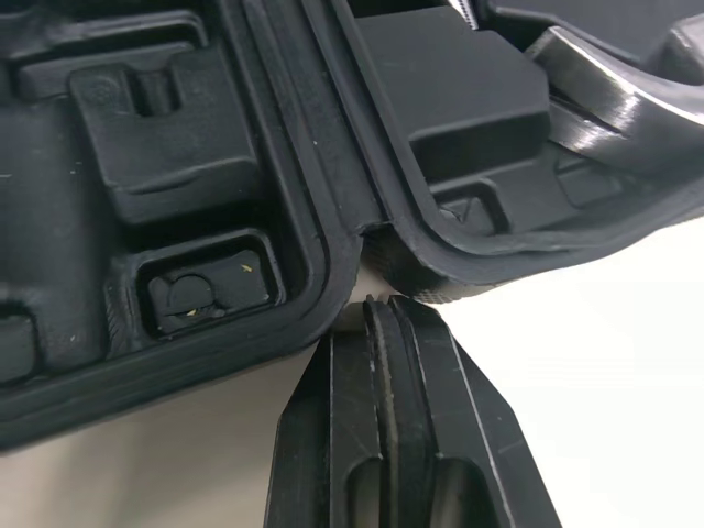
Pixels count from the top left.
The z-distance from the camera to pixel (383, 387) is 63 mm.
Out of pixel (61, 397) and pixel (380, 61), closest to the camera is pixel (61, 397).
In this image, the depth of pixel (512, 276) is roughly 79 mm.
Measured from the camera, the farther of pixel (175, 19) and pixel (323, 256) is pixel (175, 19).
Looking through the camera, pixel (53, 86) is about 96 mm away.
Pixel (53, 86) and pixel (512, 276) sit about 106 mm from each other.
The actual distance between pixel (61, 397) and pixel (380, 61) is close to 89 mm.
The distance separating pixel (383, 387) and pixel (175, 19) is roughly 98 mm.
